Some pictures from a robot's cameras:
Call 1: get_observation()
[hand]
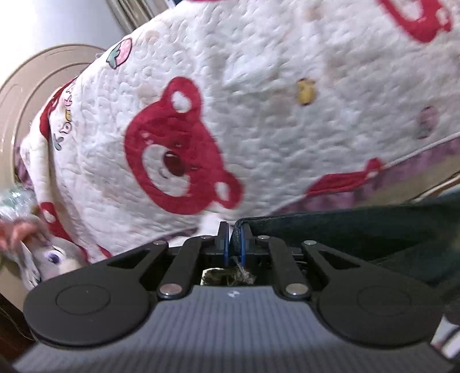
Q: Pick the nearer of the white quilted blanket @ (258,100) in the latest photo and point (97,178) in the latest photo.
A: The white quilted blanket @ (258,100) in the latest photo
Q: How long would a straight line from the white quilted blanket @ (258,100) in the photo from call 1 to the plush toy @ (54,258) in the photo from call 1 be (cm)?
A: 55cm
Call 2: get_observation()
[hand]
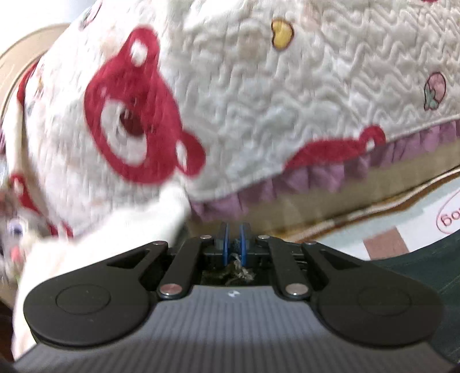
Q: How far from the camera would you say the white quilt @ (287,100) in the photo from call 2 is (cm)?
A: 26cm
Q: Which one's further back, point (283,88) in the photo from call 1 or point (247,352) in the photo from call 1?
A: Point (283,88) in the photo from call 1
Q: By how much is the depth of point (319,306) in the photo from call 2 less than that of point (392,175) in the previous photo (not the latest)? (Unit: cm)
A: 30cm
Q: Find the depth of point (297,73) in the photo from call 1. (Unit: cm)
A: 29cm
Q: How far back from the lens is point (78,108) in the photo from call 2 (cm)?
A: 30cm
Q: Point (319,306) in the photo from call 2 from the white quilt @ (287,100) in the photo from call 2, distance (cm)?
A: 26cm
